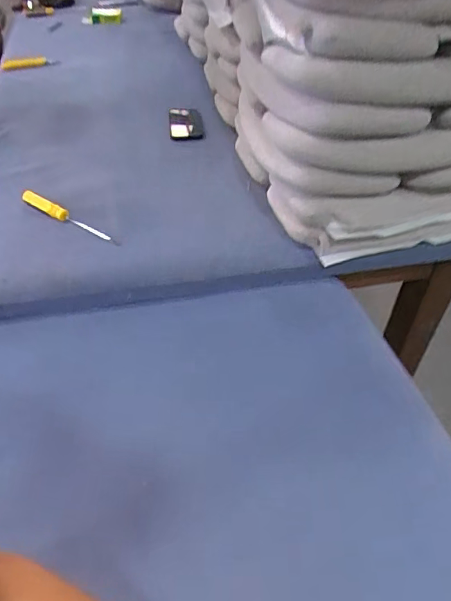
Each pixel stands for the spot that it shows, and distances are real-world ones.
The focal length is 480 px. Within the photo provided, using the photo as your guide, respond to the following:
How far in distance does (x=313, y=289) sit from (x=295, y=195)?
0.174 metres

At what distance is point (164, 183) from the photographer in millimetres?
1260

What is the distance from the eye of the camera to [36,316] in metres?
0.816

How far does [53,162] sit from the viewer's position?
45.31 inches

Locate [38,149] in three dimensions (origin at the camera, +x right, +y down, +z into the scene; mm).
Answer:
(-462, -372, 1191)

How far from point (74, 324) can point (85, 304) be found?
0.157ft

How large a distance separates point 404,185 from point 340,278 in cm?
21.4

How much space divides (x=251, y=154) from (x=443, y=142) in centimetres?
39.9

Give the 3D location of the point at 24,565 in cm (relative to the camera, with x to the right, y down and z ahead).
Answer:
(-13.0, 17.1, 31.0)

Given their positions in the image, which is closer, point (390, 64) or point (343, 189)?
point (390, 64)

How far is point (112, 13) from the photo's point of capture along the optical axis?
6.978ft

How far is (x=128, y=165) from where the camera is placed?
1114 mm

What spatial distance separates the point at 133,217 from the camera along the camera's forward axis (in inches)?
43.45

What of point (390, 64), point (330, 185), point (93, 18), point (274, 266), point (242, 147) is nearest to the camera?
point (390, 64)

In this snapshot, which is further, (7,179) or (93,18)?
(93,18)

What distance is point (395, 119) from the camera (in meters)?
0.699

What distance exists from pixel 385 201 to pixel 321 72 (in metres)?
0.239

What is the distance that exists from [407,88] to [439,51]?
0.190 ft

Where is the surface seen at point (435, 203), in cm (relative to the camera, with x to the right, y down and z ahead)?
(35.8, -16.5, 82.4)

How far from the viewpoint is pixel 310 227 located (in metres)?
0.852

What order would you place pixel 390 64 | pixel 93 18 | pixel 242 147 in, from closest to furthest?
pixel 390 64 < pixel 242 147 < pixel 93 18

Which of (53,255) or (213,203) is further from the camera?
(213,203)

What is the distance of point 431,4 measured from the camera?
0.590m
